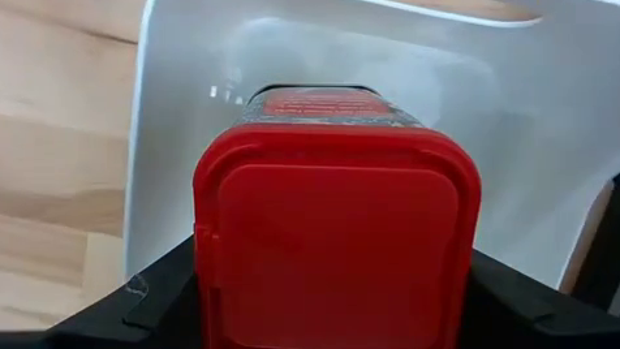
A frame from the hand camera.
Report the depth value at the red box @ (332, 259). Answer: Looking through the camera, the red box @ (332, 259) is about 7.1 cm away.
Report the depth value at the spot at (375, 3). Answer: Looking through the camera, the spot at (375, 3) is about 16.9 cm away.
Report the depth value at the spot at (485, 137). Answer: Looking through the camera, the spot at (485, 137) is about 18.5 cm away.
